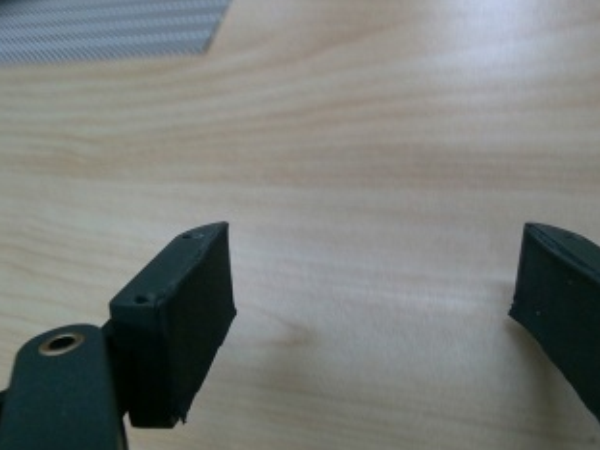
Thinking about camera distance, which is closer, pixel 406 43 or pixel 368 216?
pixel 368 216

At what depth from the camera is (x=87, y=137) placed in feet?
0.627

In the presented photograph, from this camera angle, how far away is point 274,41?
191mm

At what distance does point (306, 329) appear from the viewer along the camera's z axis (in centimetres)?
12.1

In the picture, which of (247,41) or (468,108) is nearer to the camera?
(468,108)

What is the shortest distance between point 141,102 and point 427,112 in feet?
0.419

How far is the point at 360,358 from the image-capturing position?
0.112 metres

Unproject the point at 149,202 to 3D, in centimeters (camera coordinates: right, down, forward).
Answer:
(-5.6, -0.8, 16.2)

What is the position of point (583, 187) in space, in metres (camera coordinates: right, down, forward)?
(0.084, -0.011, 0.116)

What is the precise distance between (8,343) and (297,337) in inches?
3.96

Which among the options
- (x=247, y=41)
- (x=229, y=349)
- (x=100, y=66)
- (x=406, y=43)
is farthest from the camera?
(x=100, y=66)

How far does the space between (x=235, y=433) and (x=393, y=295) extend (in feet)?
0.185

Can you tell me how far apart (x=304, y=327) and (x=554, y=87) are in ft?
0.384

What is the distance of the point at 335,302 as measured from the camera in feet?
0.400

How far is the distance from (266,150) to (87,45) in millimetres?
141

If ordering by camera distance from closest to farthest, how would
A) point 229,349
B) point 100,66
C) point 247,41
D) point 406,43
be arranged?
1. point 229,349
2. point 406,43
3. point 247,41
4. point 100,66

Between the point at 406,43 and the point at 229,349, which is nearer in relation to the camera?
the point at 229,349

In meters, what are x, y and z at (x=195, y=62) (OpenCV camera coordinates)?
(-0.048, -0.076, 0.199)

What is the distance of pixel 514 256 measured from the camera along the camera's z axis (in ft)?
0.371

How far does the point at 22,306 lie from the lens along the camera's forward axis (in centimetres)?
15.5

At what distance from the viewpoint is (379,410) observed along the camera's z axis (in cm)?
10.5

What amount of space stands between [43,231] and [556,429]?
7.15 inches

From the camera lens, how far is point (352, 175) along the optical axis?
14.2 cm
